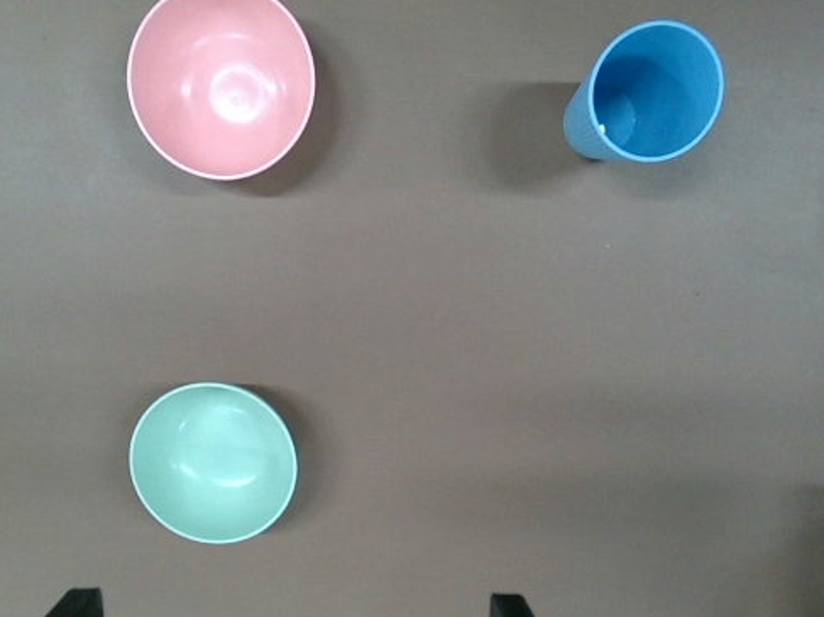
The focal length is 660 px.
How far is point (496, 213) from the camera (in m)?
0.524
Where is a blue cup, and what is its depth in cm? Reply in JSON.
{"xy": [648, 103], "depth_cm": 48.0}
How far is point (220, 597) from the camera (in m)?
0.600
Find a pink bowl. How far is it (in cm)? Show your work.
Location: (219, 61)
Edge pixels: (127, 78), (313, 78)
Apparent size = 313 - 127 = 186 px
Actual size ≈ 13.5 cm
Depth = focal length * actual size / apparent size = 660 * 13.5 / 186 = 47.9 cm
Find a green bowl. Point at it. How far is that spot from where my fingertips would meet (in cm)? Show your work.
Where the fingertips would meet: pixel (302, 607), depth ≈ 16.4 cm
Green bowl: pixel (212, 458), depth ≈ 56.7 cm
Forward = object depth - fingertip depth = 56.7 - 16.4 = 40.3 cm
Right of the fingertips ≈ -10.5 cm
Down from the fingertips ≈ 1.8 cm
Distance = sqrt(forward^2 + right^2 + down^2) = sqrt(40.3^2 + (-10.5)^2 + 1.8^2) = 41.7 cm
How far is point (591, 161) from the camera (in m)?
0.514
